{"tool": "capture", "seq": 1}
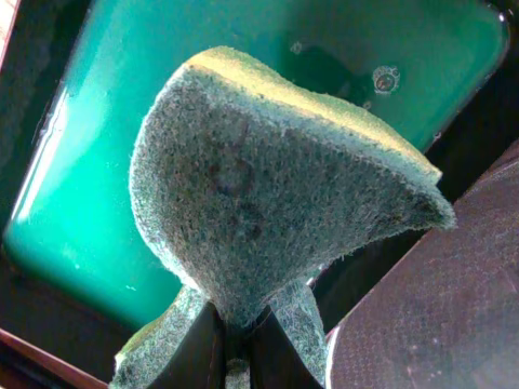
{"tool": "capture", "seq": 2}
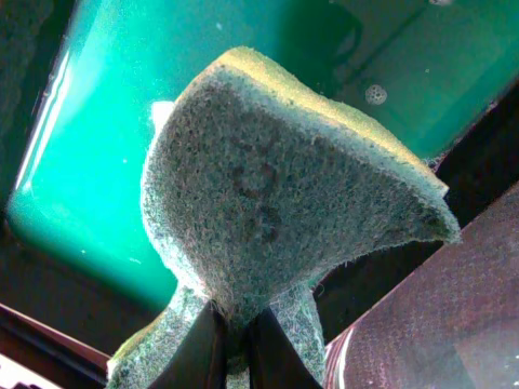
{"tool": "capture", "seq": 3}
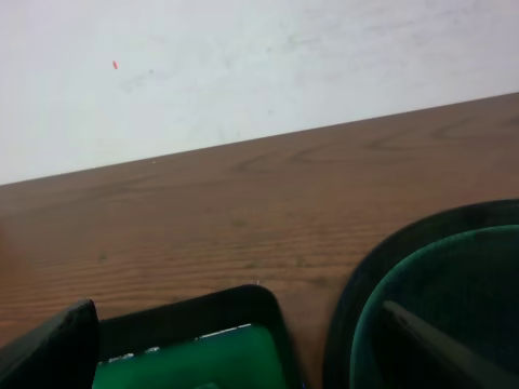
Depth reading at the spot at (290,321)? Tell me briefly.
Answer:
11.4 inches from the camera.
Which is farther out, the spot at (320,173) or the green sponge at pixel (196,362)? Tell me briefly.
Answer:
the spot at (320,173)
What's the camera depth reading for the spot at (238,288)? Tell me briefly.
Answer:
10.9 inches from the camera.
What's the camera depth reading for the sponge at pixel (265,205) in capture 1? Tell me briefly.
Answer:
Roughly 3.0 inches.
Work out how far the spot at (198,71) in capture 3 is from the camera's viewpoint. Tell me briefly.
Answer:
22.3 inches.
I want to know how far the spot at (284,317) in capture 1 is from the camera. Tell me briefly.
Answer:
Around 3.7 inches.
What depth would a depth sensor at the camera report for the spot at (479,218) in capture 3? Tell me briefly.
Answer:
The depth is 13.2 inches.
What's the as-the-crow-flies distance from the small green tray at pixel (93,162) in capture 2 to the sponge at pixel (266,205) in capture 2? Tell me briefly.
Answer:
That's roughly 5.5 inches.
